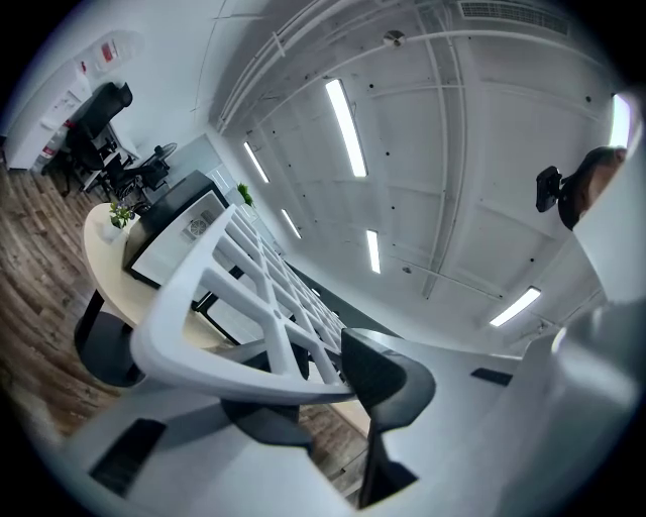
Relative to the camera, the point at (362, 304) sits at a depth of four hundred centimetres.
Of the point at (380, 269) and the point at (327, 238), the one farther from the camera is the point at (327, 238).
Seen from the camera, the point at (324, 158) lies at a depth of two hundred ninety-eight centimetres.
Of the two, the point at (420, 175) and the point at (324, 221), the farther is the point at (324, 221).
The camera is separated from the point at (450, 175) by one hundred fifty-four centimetres.
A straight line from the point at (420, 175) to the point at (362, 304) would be three hundred thirty-two centimetres long.
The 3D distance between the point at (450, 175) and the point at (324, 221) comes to three hundred seventy centimetres.
